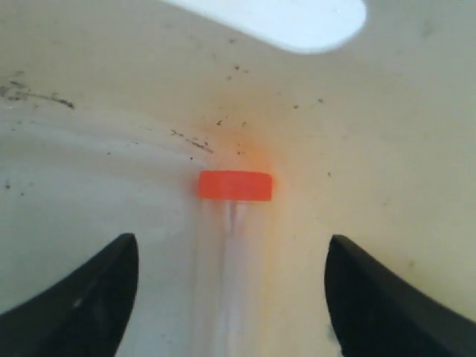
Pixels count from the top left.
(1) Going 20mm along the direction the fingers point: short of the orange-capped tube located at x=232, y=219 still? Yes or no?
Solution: Yes.
